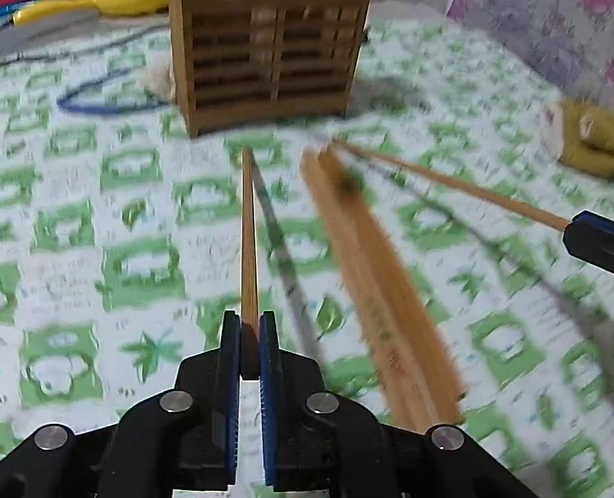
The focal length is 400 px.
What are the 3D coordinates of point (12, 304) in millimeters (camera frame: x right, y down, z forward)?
(-158, 34, 175)

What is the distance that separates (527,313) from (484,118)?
24.3 centimetres

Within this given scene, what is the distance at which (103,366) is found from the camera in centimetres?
16.8

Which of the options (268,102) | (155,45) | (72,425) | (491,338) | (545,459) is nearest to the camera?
(72,425)

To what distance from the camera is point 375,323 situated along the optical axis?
208mm

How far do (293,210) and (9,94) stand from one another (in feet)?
1.076

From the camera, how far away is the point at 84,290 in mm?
192

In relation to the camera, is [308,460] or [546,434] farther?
[546,434]

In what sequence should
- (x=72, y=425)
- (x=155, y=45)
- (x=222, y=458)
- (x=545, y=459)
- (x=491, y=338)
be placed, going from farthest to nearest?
(x=155, y=45) > (x=491, y=338) > (x=545, y=459) > (x=72, y=425) > (x=222, y=458)

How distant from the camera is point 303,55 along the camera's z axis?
0.285 meters

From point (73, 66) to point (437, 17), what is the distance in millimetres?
619

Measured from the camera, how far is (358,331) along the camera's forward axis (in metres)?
0.208

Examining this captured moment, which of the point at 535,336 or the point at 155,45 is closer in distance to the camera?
the point at 535,336

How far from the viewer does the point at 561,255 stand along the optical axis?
0.269m

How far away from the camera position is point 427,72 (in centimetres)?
44.3

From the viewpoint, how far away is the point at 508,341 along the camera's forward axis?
0.705 ft

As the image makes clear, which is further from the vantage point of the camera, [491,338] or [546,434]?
[491,338]

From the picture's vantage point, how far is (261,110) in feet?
1.004

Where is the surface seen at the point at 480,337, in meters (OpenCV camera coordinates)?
(0.101, 0.052, 0.215)

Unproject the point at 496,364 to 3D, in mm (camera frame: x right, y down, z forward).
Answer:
(109, 66, 204)

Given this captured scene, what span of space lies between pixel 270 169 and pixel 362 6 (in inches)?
5.89

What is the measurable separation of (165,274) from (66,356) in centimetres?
7.1

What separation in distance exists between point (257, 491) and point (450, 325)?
13.7 cm
